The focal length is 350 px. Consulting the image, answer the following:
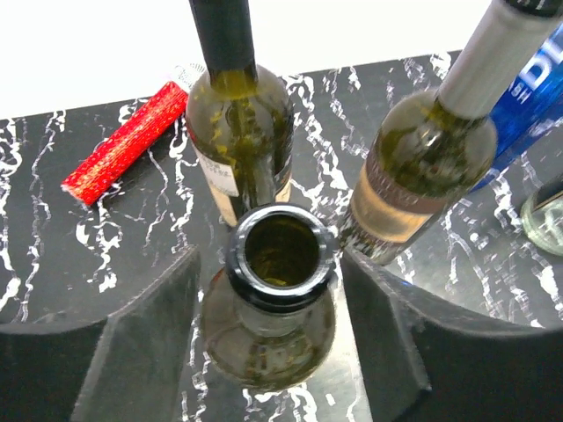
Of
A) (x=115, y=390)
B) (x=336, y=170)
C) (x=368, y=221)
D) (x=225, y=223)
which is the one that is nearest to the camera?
(x=115, y=390)

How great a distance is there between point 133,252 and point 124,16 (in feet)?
1.251

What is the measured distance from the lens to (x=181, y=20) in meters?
0.508

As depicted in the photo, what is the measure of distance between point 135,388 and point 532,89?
323mm

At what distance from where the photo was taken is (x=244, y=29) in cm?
16.9

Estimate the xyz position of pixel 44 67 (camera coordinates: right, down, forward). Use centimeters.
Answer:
(-33.3, -21.2, 49.1)

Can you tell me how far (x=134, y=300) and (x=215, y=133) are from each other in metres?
0.147

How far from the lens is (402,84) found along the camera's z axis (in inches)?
18.92

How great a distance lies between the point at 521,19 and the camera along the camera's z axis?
133 millimetres

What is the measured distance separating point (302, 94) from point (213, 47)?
0.322 meters

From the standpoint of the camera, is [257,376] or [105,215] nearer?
[257,376]

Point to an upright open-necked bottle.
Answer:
[268, 343]

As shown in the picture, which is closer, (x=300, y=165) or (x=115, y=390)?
(x=115, y=390)

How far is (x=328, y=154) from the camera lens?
43.7 cm

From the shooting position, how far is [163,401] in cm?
10.0

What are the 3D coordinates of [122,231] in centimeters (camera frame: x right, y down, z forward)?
(-17.8, 2.1, 40.0)

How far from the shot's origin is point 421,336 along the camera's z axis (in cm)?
7.0

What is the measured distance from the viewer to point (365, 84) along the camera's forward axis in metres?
0.482
